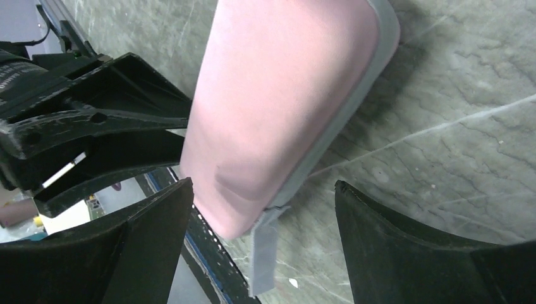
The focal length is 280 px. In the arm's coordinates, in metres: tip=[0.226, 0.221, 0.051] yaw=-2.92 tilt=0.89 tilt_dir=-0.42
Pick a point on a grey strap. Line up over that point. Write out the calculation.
Grey strap: at (263, 262)
Going straight down, the gripper lands at: (262, 185)
Gap right in the image: about -0.018 m
Gap up in the image: about -0.078 m
Image right, in the arm's axes = (cos(yaw), sin(yaw)) = (cos(-2.92), sin(-2.92)) = (-0.976, -0.220)
Image up, in the arm's axes = (-sin(yaw), cos(yaw)) = (0.220, -0.976)
Move = gap right * image right + gap up * image up = -0.018 * (-0.976, -0.220) + (-0.078) * (0.220, -0.976) = (0.000, 0.080) m
Goal = tip + move = (0.226, 0.221) + (0.000, 0.080) = (0.226, 0.301) m
Distance to move = sqrt(0.000^2 + 0.080^2) = 0.080 m
Lined up already (within 0.02 m)? 0.080 >= 0.02, so no
